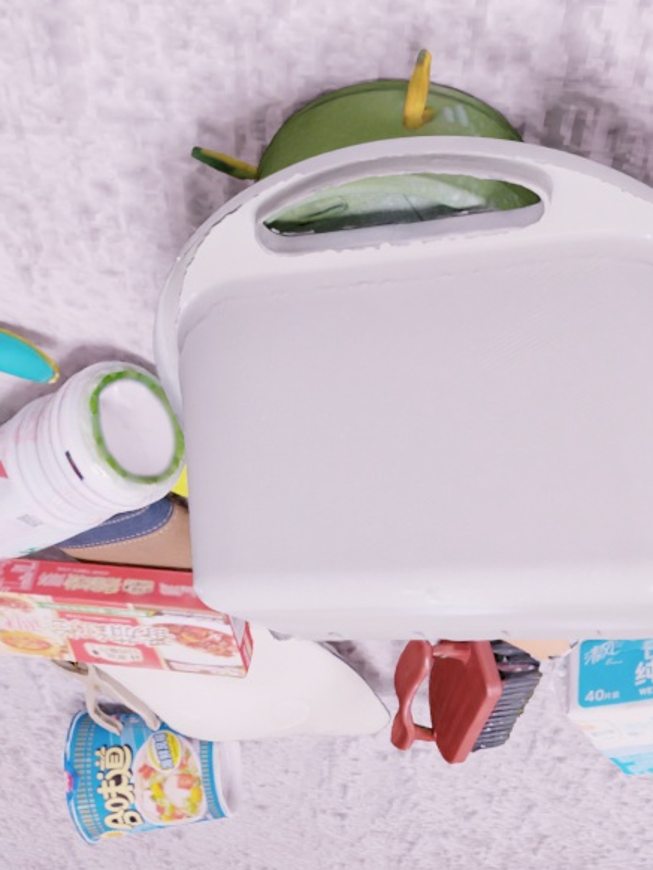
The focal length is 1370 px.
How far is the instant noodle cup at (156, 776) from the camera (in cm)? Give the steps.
Opposite edges: (65, 793), (227, 793)
True span ≈ 11.5 cm
Apparent span = 227 - 65 = 162 px
Depth = focal length * true span / apparent span = 1370 * 11.5 / 162 = 97.3 cm
